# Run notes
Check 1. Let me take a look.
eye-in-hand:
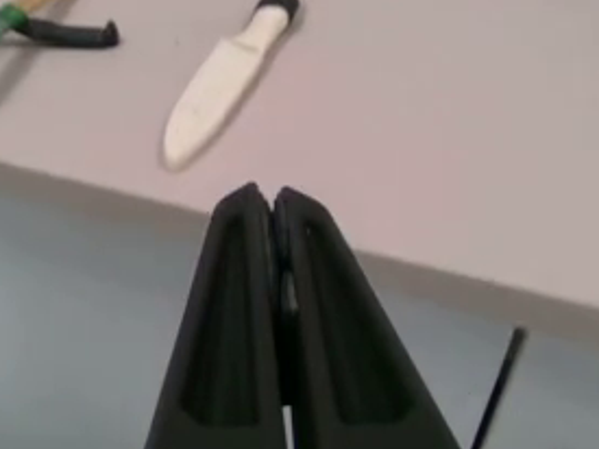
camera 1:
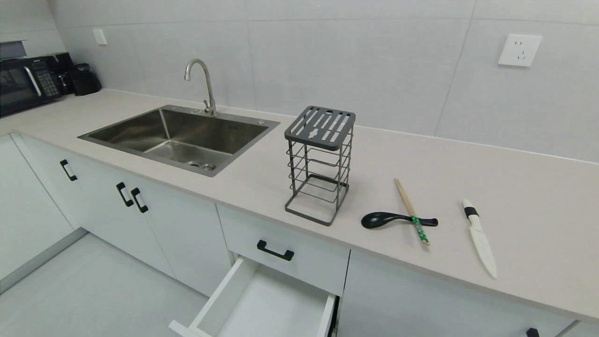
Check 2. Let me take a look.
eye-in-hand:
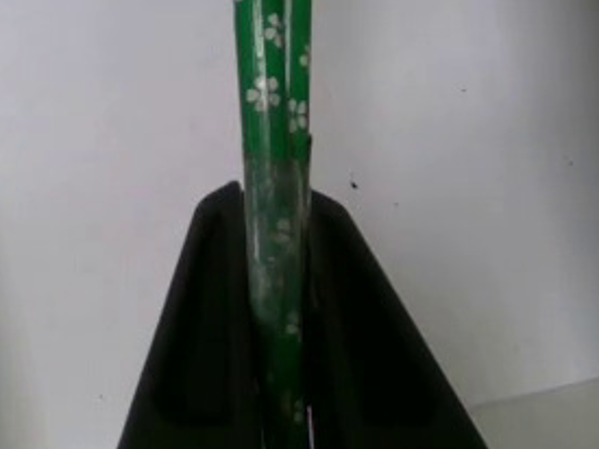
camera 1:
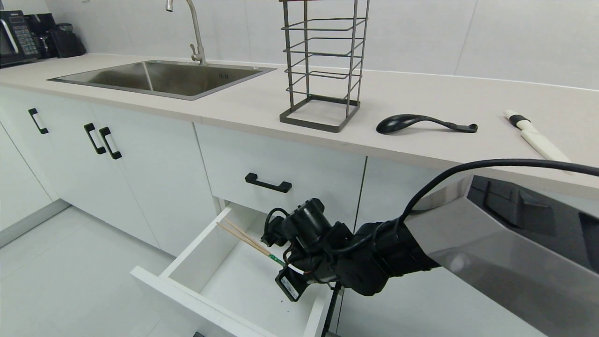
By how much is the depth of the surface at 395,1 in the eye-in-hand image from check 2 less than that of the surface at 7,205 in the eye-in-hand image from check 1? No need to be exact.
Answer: 3 inches
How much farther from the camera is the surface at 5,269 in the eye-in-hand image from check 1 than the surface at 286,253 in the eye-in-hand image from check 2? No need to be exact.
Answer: 11 inches
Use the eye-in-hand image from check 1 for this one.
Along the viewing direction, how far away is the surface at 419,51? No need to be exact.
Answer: about 17 inches
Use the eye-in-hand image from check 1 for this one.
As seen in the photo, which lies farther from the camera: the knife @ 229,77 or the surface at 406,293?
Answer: the knife @ 229,77
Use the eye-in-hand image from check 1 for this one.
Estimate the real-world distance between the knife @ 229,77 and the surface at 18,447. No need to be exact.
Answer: about 13 inches
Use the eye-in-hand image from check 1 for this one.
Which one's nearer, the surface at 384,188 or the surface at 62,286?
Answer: the surface at 384,188
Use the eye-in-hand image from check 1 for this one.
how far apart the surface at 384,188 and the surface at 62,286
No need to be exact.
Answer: about 7 inches
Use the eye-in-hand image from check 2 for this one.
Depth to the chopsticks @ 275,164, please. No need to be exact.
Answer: about 4 inches
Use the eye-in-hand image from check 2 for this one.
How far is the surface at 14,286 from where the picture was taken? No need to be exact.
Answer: about 9 inches
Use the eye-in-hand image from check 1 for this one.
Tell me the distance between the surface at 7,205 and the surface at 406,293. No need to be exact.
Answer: about 8 inches
